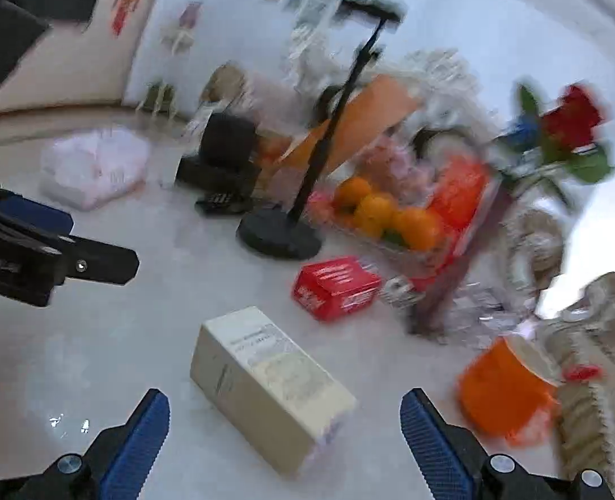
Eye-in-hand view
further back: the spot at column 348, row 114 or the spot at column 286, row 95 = the spot at column 286, row 95
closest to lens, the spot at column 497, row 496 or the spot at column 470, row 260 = the spot at column 497, row 496
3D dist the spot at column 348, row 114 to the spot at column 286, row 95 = 128.6 centimetres
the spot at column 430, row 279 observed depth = 52.2 centimetres
